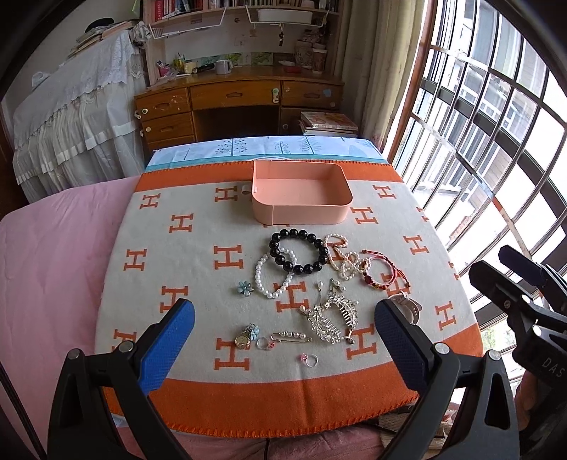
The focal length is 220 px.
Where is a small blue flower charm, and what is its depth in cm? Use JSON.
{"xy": [245, 287], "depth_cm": 29.8}
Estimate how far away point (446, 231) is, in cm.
74.3
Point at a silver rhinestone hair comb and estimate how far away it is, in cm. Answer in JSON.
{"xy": [333, 318], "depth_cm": 28.5}
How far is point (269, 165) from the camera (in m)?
0.424
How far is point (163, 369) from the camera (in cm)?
7.0
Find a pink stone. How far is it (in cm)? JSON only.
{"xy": [309, 359], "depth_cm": 25.0}
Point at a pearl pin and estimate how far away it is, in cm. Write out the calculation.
Position in the image: (291, 336)
Endpoints: (270, 335), (310, 338)
Apparent size = sqrt((310 - 270)^2 + (338 - 335)^2) = 40 px
Actual size ≈ 5.2 cm
Depth = focal length * actual size / apparent size = 220 * 5.2 / 40 = 28.6 cm
